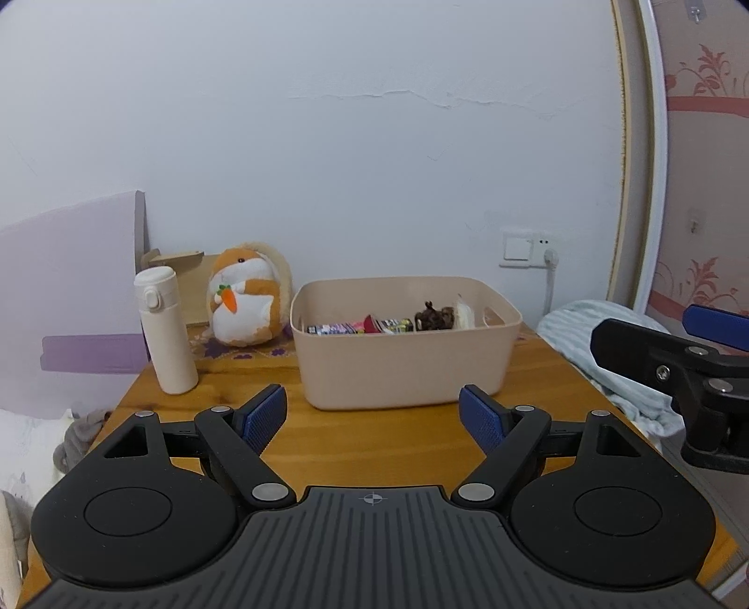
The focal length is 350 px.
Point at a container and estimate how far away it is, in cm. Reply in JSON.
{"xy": [403, 366], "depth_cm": 40.4}
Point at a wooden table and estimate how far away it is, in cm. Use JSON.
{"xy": [375, 450], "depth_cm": 37.3}
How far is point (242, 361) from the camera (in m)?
0.550
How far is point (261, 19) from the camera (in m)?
0.506
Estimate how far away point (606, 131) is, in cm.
67.9
